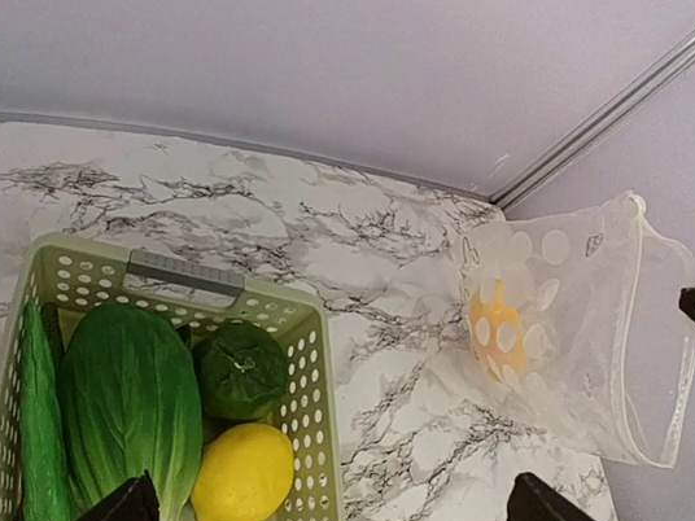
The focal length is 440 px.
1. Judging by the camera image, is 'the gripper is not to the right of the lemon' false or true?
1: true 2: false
2
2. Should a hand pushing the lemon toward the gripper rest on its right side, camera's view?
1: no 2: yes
1
